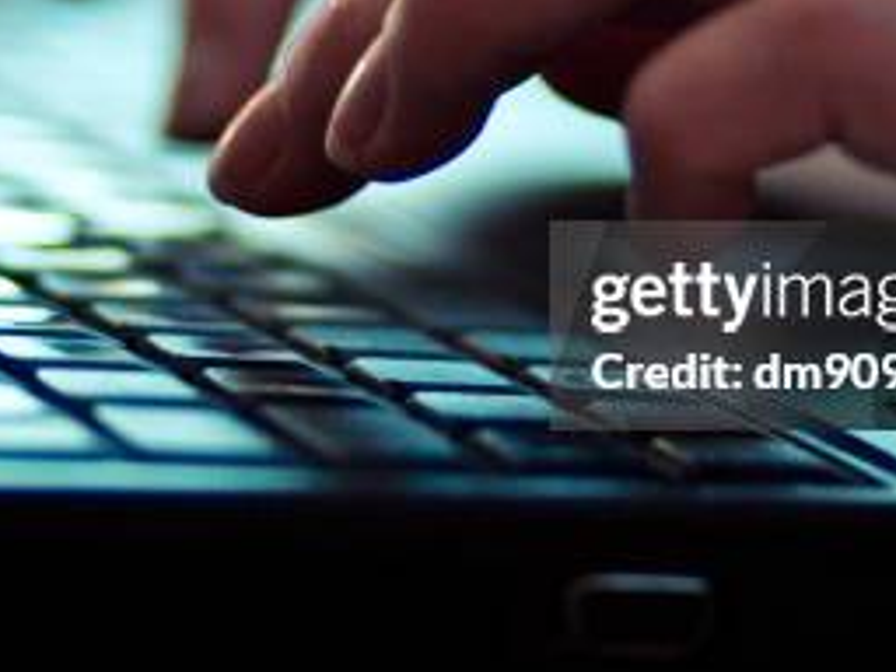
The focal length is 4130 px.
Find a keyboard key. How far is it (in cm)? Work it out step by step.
Location: (362, 435)
Opposite edges: (264, 414), (460, 453)
Span in the image = sqrt((460 - 264)^2 + (453 - 414)^2) = 200 px
Real span ≈ 1.8 cm
Depth = focal length * real span / span in the image = 4130 * 1.8 / 200 = 37.2 cm
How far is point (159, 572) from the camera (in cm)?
35.2
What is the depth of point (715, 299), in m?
0.40
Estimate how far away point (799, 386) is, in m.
0.41
